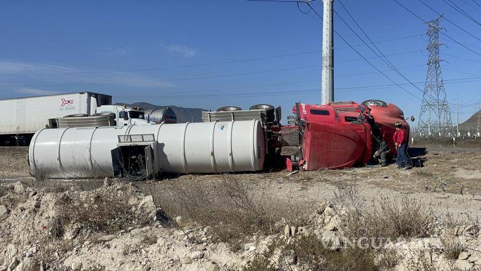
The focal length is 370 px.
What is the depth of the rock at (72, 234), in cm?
578.1
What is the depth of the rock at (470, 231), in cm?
452.0
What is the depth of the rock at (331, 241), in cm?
448.0
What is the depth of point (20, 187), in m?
7.97
